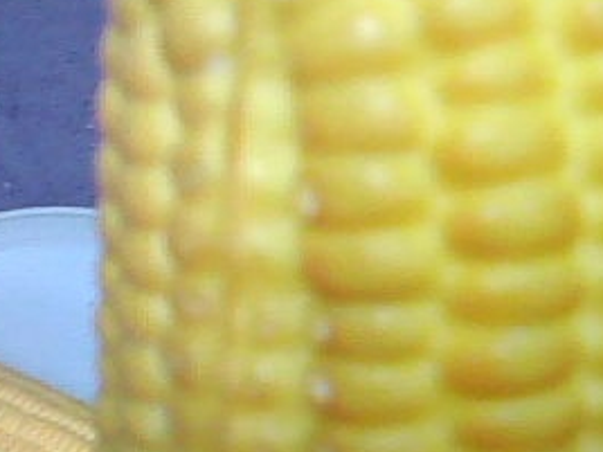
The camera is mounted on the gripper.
| the point at (505, 383) distance to camera | 2.9 inches |
| estimated 3D distance, the point at (77, 318) to the point at (23, 338) | 0.8 inches |
| depth at the point at (511, 149) | 2.8 inches |
